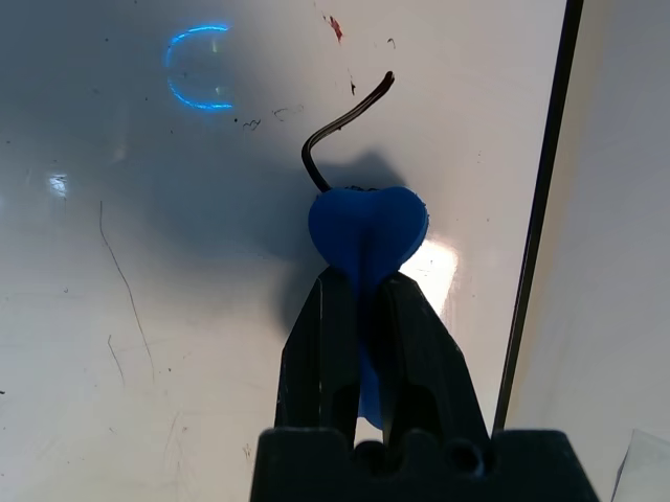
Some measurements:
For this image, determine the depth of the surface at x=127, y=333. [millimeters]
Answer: 131 mm
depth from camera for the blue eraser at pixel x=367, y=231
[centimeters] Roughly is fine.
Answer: 11 cm
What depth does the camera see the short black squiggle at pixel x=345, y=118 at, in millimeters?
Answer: 119 mm
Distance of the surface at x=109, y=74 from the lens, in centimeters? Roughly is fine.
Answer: 11 cm
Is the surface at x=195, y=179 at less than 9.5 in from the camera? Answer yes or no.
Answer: yes
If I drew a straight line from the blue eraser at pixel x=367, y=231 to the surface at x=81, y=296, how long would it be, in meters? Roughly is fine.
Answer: 0.09 m
